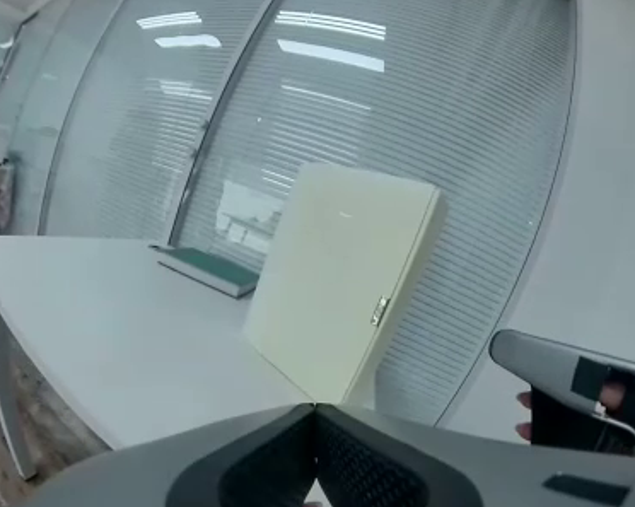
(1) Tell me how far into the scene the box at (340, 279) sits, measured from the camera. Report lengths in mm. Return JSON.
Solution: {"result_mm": 327}
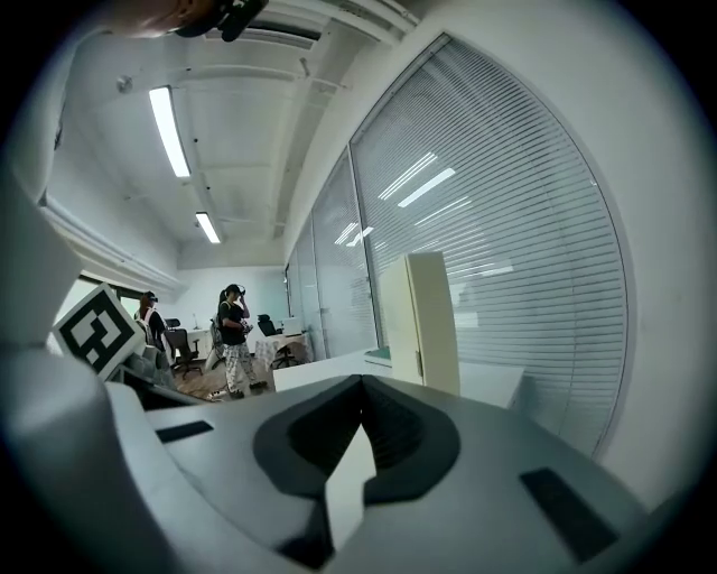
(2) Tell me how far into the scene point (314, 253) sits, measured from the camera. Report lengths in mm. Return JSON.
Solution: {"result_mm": 2016}
